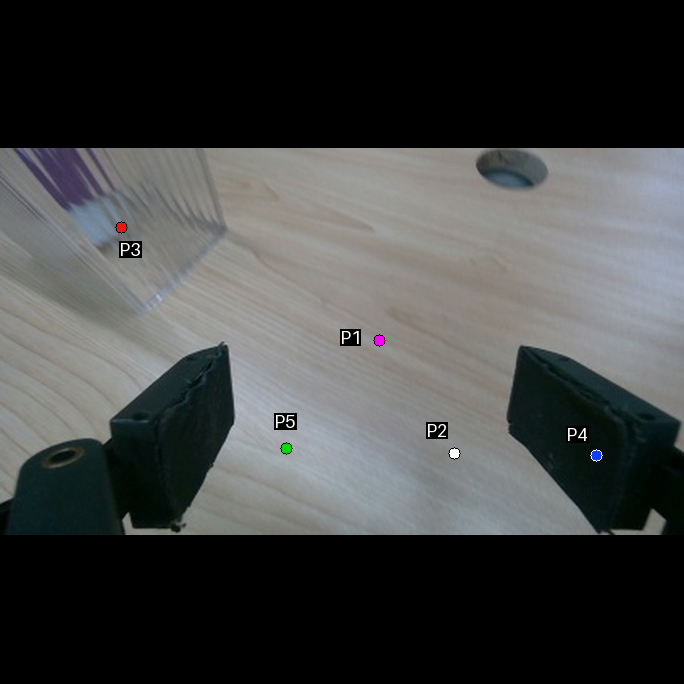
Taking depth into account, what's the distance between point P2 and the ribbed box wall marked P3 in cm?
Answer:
18 centimeters
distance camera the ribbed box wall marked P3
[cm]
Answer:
16 centimeters
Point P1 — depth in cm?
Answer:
18 centimeters
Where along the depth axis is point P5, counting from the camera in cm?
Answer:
16 centimeters
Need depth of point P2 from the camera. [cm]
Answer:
15 centimeters
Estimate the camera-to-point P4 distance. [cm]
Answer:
7 centimeters
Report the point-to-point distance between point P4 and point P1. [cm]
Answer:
12 centimeters
